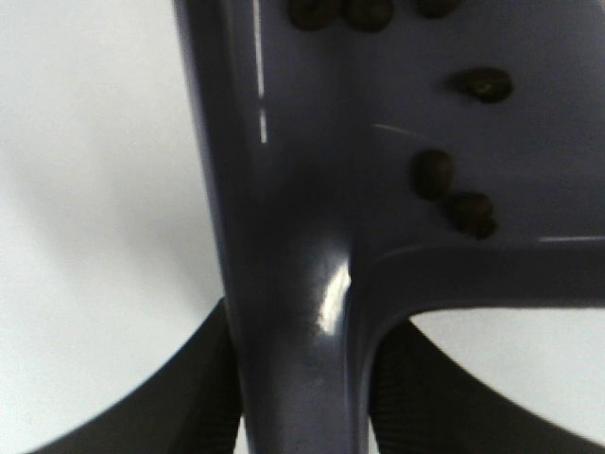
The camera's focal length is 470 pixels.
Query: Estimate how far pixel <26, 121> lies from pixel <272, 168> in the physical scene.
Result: 2.8 inches
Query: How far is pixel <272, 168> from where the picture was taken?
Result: 5.3 inches
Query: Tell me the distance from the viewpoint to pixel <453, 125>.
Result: 5.1 inches
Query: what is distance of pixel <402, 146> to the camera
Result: 5.1 inches
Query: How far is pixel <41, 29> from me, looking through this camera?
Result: 4.8 inches
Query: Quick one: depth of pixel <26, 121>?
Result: 5.3 inches
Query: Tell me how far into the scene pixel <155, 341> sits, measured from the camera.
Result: 6.6 inches
